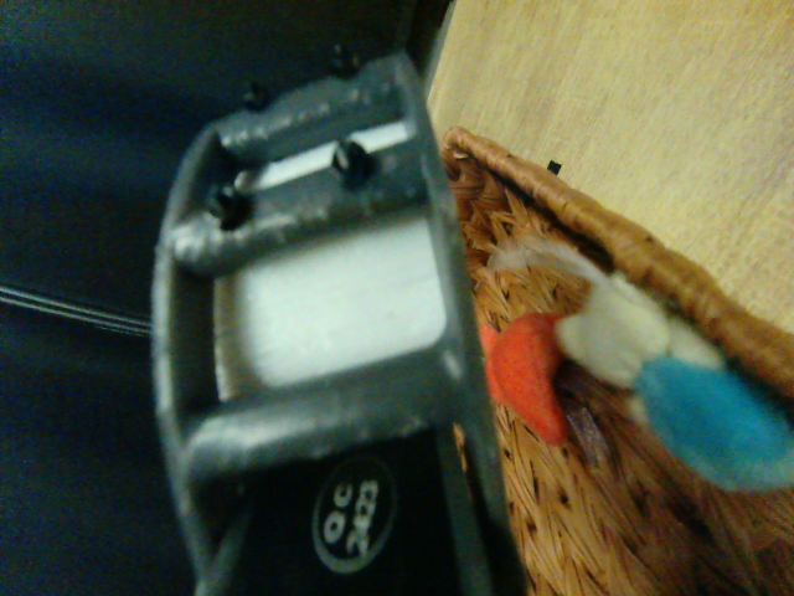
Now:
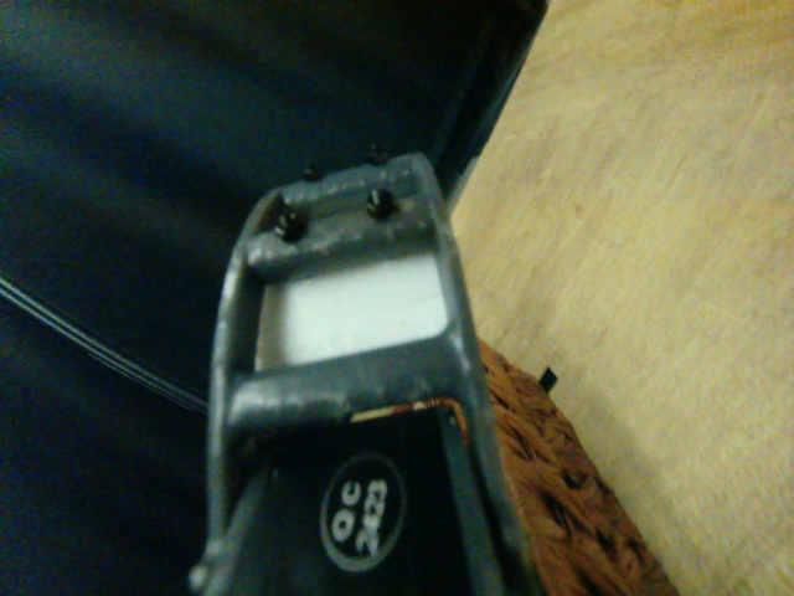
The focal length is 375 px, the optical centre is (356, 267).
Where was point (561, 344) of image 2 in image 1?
[563, 133]
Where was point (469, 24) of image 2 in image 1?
out of view
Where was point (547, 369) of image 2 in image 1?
[550, 162]
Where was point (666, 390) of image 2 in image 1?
[667, 118]
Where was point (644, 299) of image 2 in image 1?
[642, 48]
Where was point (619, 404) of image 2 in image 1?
[622, 153]
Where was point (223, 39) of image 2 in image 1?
out of view
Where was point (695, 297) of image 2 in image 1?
[690, 21]
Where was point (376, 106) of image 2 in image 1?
out of view
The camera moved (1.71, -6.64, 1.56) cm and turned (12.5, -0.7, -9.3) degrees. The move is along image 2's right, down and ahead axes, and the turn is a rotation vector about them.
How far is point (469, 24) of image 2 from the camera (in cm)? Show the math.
Match in image 1: out of view, so can't triangulate
Estimated depth ≈ 62.9 cm
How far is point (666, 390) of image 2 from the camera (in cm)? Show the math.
Match in image 1: (667, 118)
Lens distortion: too large to triangulate
Estimated depth ≈ 17.3 cm
